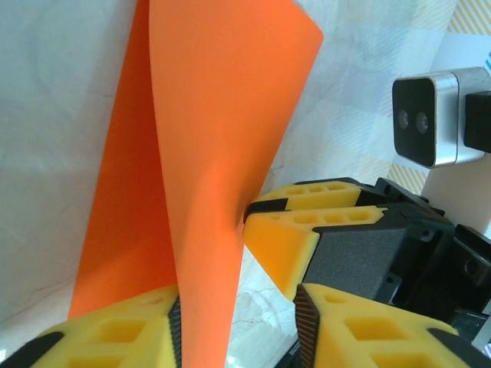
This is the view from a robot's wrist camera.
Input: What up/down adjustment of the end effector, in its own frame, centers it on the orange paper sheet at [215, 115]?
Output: 4.6 cm up.
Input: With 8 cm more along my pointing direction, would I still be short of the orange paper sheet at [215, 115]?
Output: Nope.
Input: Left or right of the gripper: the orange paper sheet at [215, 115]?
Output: Left.
